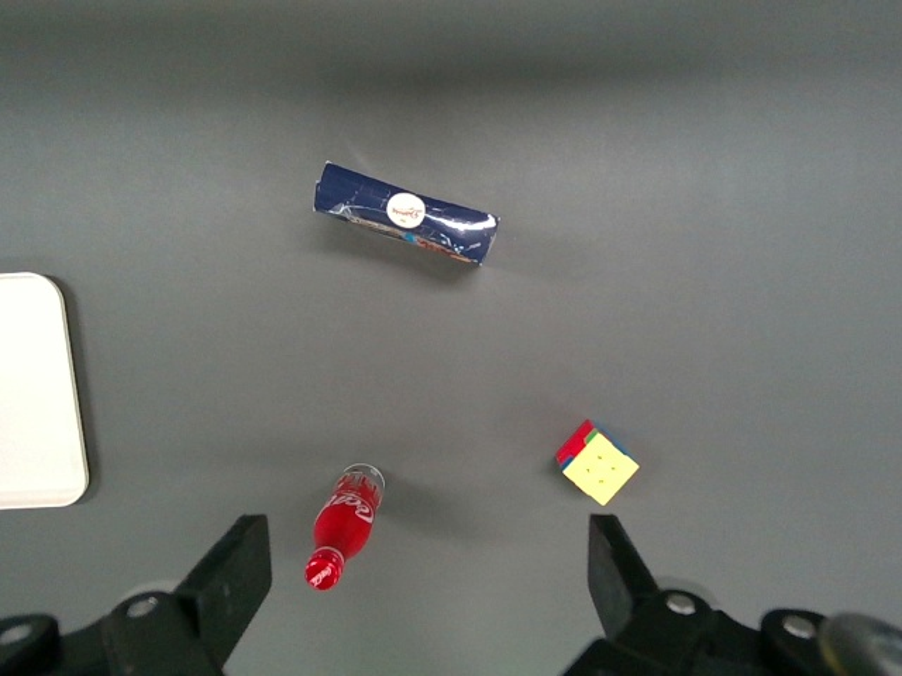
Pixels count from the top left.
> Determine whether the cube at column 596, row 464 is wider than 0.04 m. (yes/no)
Yes
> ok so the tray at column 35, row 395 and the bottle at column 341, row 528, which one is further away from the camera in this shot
The tray, I'd say.
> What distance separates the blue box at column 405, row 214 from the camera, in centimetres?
The depth is 45.9 cm.
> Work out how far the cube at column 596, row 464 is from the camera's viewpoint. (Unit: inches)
I'd say 21.9 in.
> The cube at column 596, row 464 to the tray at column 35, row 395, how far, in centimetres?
62.5 cm
